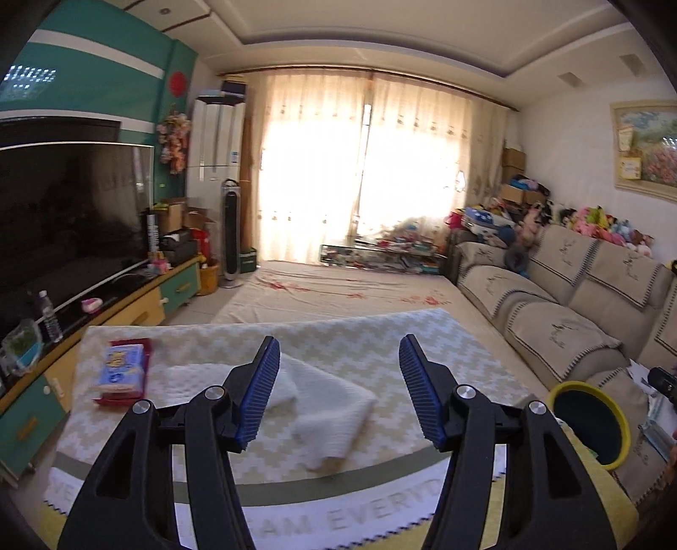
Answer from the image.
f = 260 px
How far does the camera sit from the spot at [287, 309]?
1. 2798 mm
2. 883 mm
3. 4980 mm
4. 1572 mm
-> 4.
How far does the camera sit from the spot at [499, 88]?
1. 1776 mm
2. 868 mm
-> 1.
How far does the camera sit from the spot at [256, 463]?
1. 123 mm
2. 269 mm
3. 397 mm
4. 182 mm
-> 4.
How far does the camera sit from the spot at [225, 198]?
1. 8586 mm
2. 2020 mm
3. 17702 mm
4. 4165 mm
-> 2.
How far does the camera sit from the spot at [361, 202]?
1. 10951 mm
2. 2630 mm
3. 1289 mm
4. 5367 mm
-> 2.
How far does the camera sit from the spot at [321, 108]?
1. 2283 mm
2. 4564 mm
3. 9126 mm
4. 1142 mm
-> 1.
